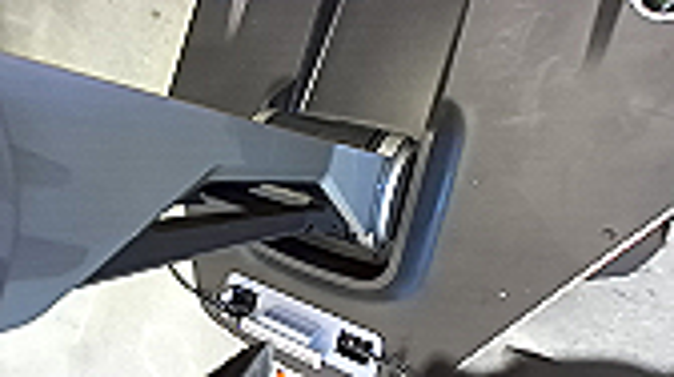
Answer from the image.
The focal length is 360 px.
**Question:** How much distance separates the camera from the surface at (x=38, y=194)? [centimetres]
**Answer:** Approximately 10.3 cm

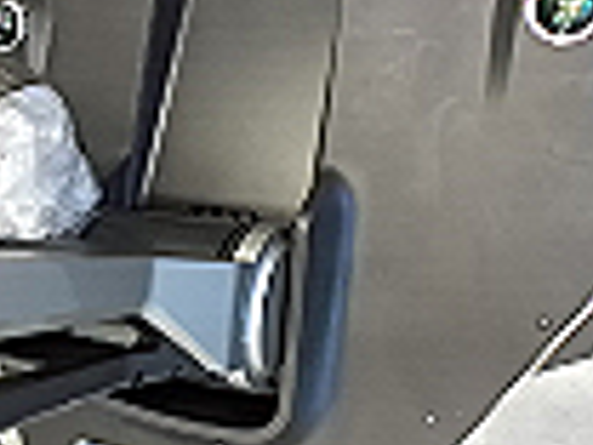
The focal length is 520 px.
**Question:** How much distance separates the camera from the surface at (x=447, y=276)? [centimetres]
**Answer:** Approximately 38.0 cm

